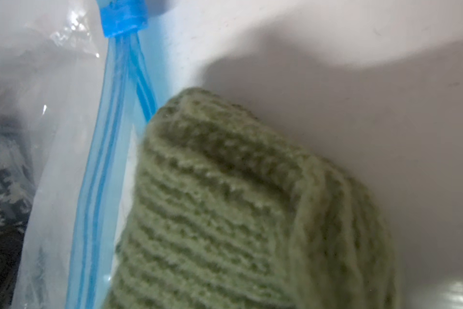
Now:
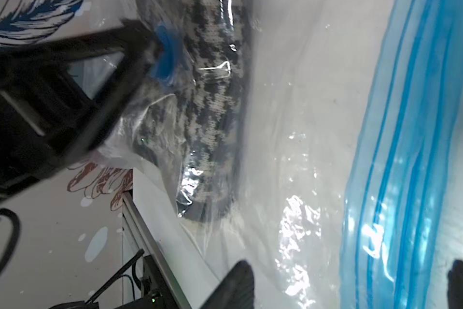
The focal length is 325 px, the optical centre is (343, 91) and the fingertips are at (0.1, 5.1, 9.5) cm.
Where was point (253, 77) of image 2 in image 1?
[23, 242]
